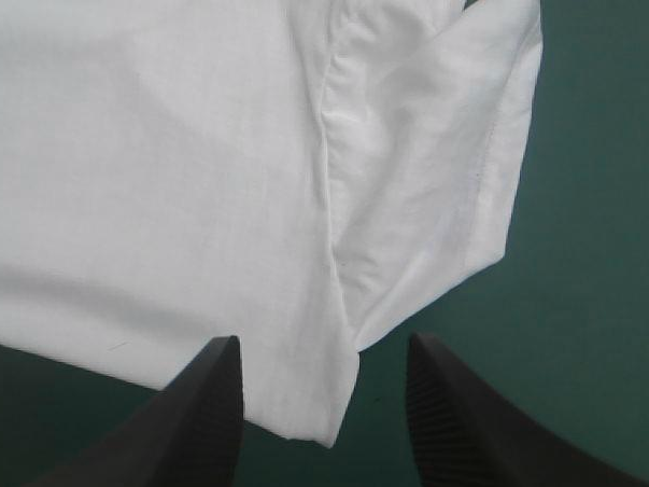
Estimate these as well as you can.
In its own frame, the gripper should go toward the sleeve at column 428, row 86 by 6 centimeters right and 5 centimeters up.
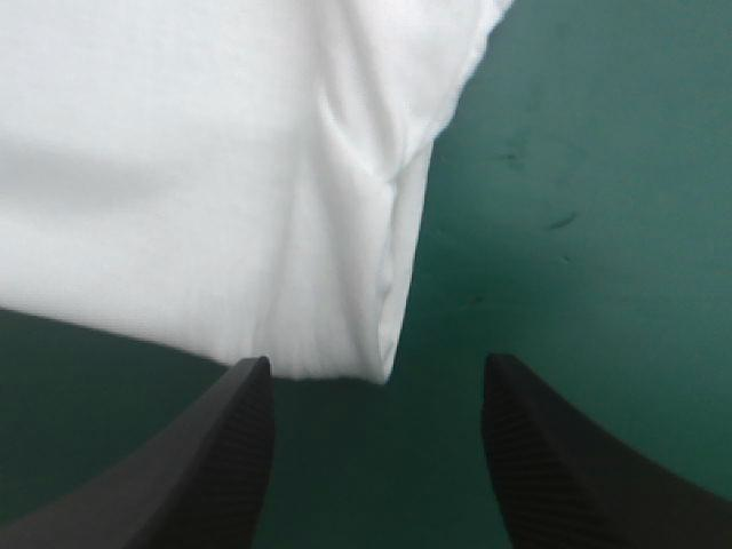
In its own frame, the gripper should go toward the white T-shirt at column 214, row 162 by 4 centimeters left and 4 centimeters up.
